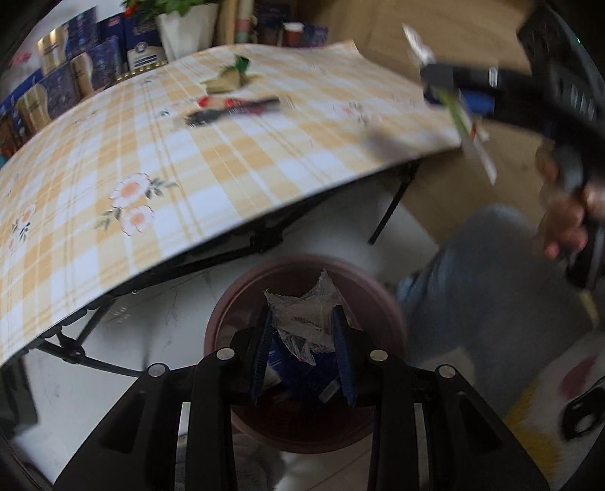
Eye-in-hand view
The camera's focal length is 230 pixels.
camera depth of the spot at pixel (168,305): 57 cm
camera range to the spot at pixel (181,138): 19 cm
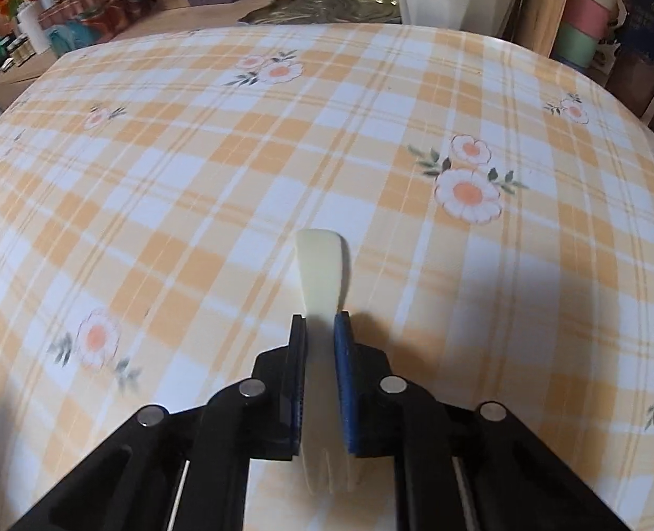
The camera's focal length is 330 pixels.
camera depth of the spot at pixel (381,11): 35 cm
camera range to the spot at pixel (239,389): 8 cm
